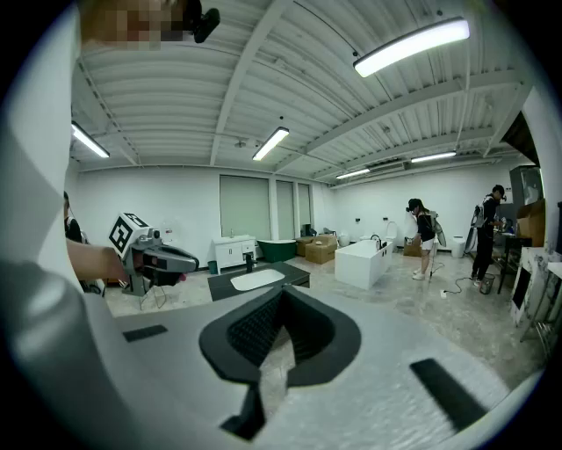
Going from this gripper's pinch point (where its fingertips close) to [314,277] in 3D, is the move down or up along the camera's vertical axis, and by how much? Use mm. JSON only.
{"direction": "down", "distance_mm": 1109}

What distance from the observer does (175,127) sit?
5.344ft

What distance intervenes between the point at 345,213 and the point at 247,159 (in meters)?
4.40

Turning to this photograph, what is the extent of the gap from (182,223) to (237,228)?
1.47 m

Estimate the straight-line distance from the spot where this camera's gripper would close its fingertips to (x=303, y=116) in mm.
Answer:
2494

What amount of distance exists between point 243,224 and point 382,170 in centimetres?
464.8

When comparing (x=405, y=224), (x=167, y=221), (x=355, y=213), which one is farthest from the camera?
(x=355, y=213)

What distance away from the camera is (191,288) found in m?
2.10

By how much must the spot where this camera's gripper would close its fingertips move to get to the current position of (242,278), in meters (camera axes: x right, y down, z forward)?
(-0.347, 0.462, 1.006)

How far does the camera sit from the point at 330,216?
5574mm

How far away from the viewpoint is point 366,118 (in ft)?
5.19

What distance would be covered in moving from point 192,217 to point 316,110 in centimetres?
346.9

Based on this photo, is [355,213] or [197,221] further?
[355,213]

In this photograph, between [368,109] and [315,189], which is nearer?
[368,109]

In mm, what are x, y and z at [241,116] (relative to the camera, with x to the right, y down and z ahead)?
(-652, -1649, 1737)

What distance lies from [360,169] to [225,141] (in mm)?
4085

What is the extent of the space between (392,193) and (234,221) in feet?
17.15

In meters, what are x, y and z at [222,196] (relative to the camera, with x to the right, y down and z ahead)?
(-1.653, -0.675, 3.473)

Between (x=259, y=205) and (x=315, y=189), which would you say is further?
(x=315, y=189)

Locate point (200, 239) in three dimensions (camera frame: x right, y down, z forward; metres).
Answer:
(-2.073, 0.476, 3.054)

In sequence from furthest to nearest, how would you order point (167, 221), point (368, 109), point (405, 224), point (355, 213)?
point (355, 213)
point (405, 224)
point (167, 221)
point (368, 109)

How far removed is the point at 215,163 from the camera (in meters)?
3.09

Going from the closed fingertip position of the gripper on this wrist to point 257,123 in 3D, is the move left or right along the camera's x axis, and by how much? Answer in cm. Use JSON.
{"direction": "left", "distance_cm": 41.4}

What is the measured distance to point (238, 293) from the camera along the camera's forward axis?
2.717 feet

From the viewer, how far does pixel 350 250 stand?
2.38 m

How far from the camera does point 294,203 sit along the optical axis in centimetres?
476.9

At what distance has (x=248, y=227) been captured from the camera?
3.87 metres
